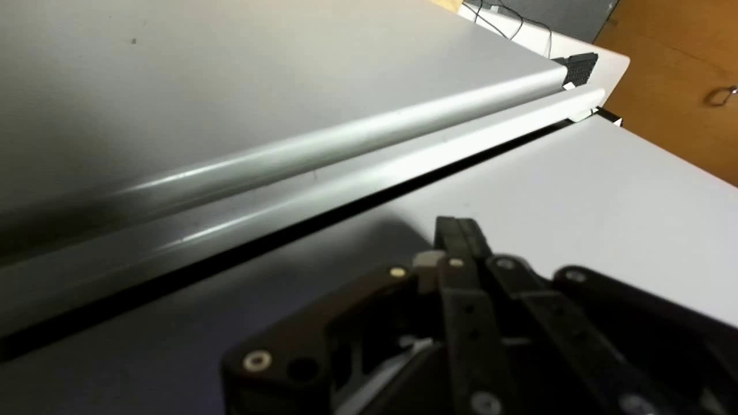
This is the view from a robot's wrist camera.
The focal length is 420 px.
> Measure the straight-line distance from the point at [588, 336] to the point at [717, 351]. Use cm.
3.2 centimeters.
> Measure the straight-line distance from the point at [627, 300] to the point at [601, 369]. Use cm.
4.0 centimeters.
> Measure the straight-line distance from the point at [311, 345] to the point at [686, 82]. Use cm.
326.9 centimeters.
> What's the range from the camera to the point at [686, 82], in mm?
2592 millimeters.
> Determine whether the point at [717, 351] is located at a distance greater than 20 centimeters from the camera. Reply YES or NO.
NO.
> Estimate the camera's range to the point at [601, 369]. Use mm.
83 millimeters.
